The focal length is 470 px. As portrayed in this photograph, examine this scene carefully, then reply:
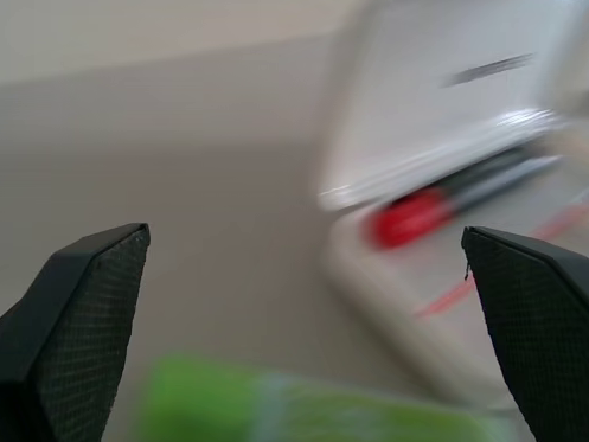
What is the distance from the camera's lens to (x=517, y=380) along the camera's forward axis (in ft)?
0.276

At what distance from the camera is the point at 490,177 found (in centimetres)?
22.0

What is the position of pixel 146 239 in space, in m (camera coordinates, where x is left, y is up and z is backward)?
(0.032, -0.004, -0.101)

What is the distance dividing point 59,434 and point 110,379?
1.8 centimetres

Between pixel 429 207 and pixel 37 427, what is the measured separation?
166 mm

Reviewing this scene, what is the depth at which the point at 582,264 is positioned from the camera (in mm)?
74

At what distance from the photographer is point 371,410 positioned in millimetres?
130

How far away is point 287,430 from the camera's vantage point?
124 mm

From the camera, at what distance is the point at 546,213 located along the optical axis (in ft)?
0.715

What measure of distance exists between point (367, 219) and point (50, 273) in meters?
0.136

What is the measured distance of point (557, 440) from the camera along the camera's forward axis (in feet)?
0.238

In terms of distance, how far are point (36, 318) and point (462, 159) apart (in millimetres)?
200

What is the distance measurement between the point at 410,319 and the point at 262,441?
2.54 inches

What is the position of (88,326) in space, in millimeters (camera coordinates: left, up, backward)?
(31, -16, -69)

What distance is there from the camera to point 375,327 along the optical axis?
16.0 centimetres

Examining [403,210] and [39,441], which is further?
[403,210]

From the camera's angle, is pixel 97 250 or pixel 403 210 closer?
pixel 97 250

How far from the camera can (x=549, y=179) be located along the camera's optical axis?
0.770 ft

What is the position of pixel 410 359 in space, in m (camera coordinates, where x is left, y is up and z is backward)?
(-0.037, -0.044, -0.153)
